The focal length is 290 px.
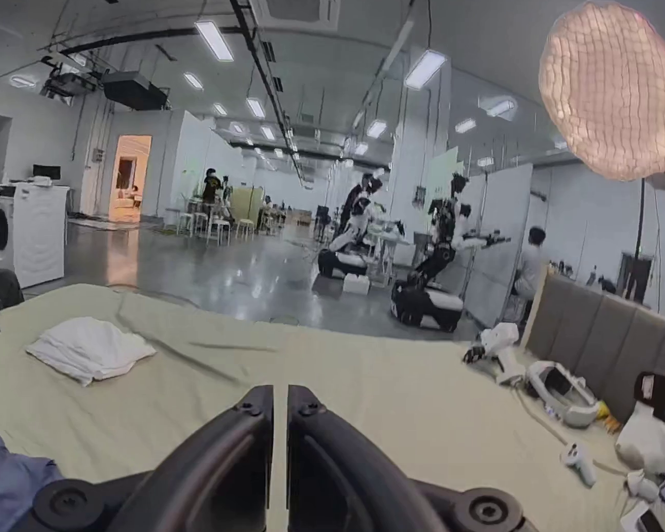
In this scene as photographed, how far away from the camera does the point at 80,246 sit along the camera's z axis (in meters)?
3.013

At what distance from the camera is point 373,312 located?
2.884 metres

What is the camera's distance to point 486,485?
390 millimetres

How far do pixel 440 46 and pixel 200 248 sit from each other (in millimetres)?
5887

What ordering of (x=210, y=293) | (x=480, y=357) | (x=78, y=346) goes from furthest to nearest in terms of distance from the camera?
(x=210, y=293) > (x=480, y=357) > (x=78, y=346)

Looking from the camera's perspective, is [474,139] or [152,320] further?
[474,139]

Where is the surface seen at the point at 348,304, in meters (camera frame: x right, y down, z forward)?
(0.174, 0.397, 3.002)

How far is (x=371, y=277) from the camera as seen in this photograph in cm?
419.4

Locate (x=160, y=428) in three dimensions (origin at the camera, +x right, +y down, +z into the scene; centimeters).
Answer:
(-27.8, 27.9, 38.1)

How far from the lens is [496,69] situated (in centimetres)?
457.1

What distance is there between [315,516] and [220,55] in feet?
17.573

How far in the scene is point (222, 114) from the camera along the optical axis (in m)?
6.249

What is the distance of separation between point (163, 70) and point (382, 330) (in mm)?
7087

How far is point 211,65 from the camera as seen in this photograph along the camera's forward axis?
5.259 meters

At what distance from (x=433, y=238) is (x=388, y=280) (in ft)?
4.371

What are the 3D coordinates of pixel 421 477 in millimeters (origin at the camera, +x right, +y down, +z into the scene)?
(168, 360, 408)

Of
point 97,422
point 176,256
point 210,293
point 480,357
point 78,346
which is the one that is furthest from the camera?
point 176,256

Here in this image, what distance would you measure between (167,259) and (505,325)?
3.633 metres

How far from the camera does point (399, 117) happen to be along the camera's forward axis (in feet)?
19.017

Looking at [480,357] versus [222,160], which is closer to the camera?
[480,357]

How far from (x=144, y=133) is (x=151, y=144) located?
37.6cm

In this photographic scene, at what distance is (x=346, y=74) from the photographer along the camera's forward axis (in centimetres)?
577.8
